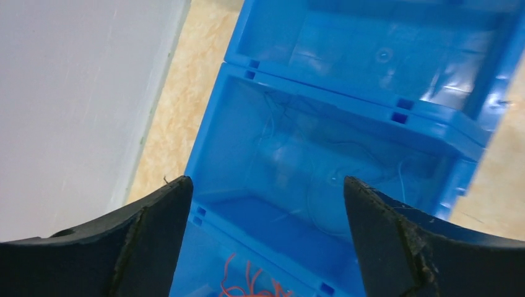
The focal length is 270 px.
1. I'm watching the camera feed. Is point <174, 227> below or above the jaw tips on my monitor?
Below
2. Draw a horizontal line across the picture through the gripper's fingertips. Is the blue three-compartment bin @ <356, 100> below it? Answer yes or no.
No
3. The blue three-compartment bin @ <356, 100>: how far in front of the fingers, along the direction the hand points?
80 mm
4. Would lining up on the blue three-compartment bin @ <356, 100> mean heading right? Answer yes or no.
Yes
